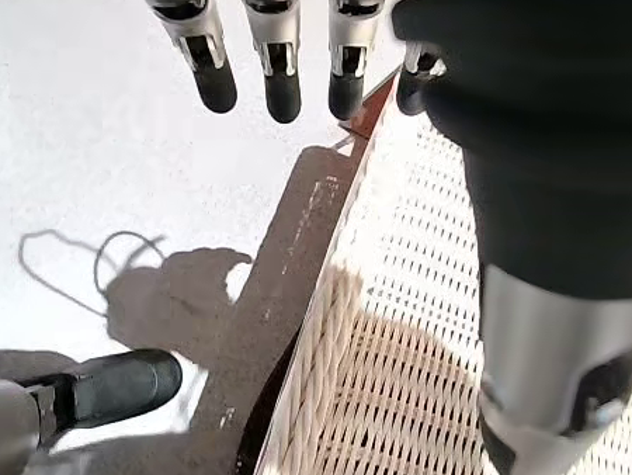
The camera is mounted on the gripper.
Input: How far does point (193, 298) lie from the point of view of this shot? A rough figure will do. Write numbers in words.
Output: fifty-one centimetres
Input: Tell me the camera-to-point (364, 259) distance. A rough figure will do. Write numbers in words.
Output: twenty-one centimetres
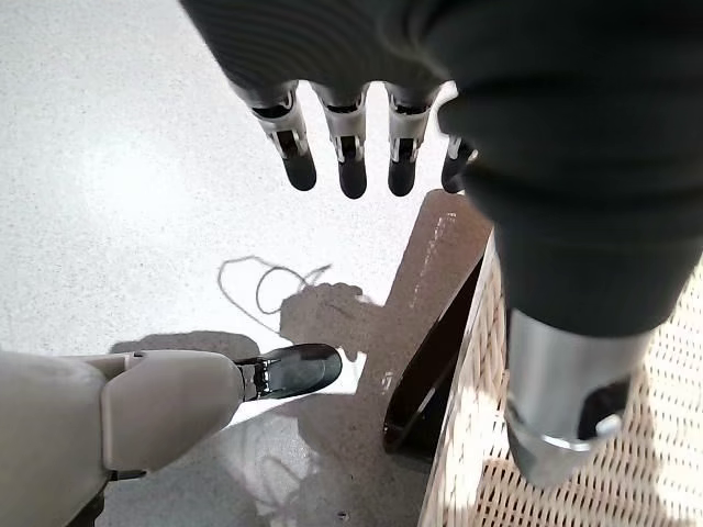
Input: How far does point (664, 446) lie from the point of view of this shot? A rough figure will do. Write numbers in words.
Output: twenty-three centimetres
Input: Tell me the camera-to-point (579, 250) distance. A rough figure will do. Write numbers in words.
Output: five centimetres
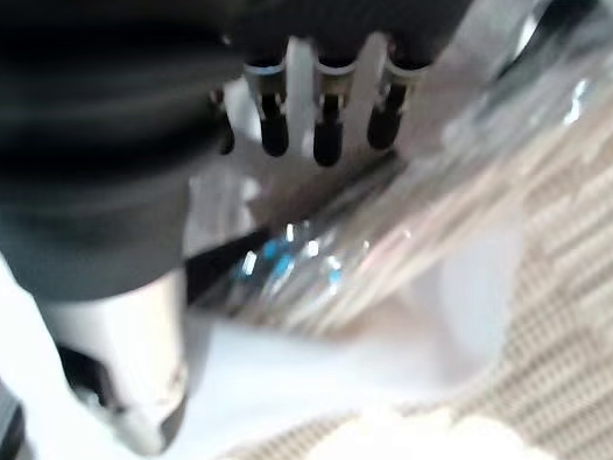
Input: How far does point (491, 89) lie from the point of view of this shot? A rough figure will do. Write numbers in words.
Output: twenty-one centimetres
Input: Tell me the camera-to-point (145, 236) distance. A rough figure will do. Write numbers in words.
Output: seven centimetres
